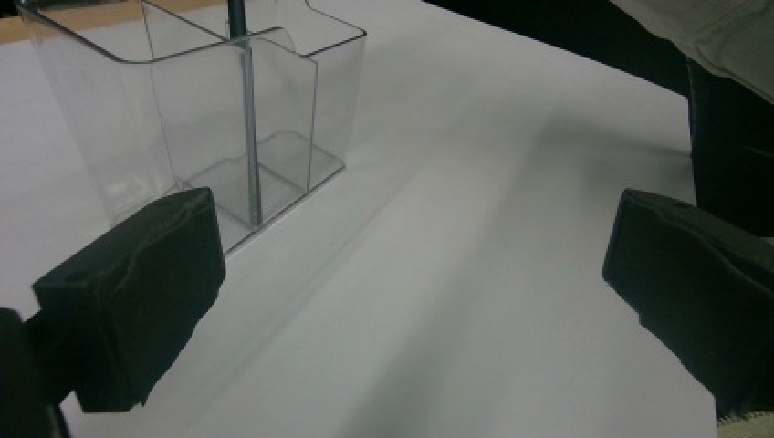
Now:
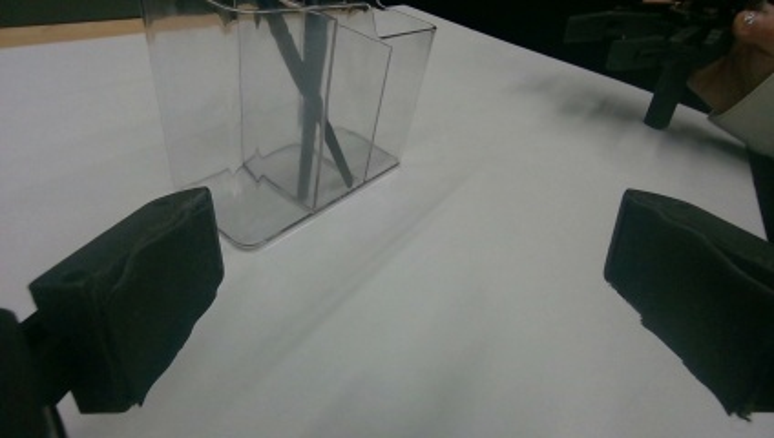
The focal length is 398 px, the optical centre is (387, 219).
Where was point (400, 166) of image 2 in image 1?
[346, 169]
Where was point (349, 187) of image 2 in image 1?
[293, 197]
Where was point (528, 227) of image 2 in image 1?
[474, 222]
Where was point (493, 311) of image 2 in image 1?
[437, 315]
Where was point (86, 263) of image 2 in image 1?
on the gripper
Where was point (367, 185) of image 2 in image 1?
[312, 193]
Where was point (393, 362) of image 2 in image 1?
[338, 379]
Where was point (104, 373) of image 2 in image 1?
on the gripper
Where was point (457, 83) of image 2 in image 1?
[407, 67]
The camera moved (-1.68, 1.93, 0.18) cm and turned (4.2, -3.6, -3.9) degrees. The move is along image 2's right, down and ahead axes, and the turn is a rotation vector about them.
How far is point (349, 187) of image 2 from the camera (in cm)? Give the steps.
Match in image 1: (293, 197)
Lens distortion: small
Corrected for the turn = (293, 197) rotated by (-4.2, 3.6, 3.9) degrees = (320, 221)
Shift in y = 221 - 187 = 34 px
Pixels from centre = 221 - 219 = 2 px
Depth = (focal length · move down - pixels from centre · move ahead) / shift = (398 · 1.93 - 2 · 0.18) / 34 = (768.14 - 0.36) / 34 = 767.78 / 34 = 22.6 cm
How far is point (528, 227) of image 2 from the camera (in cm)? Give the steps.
Match in image 1: (474, 222)
Lens distortion: small
Corrected for the turn = (474, 222) rotated by (-4.2, 3.6, 3.9) degrees = (500, 258)
Shift in y = 258 - 227 = 31 px
Pixels from centre = 258 - 219 = 39 px
Depth = (focal length · move down - pixels from centre · move ahead) / shift = (398 · 1.93 - 39 · 0.18) / 31 = (768.14 - 7.02) / 31 = 761.12 / 31 = 24.6 cm
